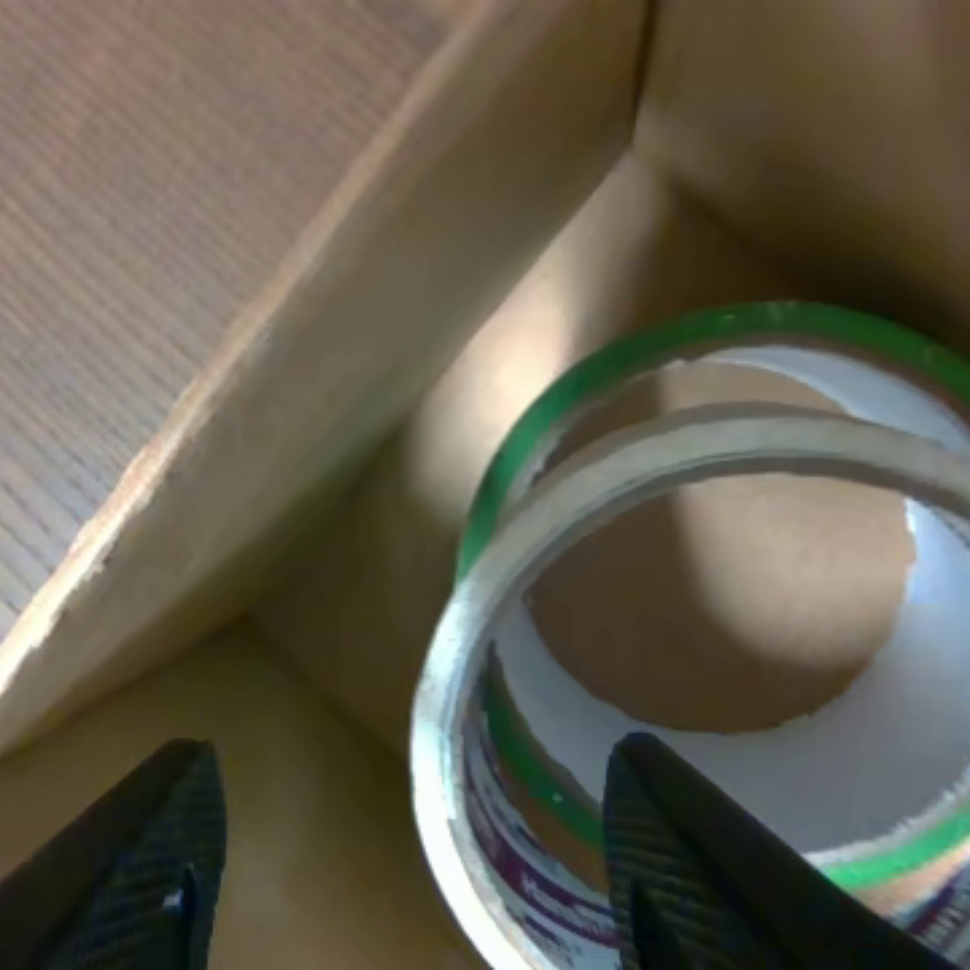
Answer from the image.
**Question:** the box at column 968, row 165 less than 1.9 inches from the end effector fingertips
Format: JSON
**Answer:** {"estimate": false}

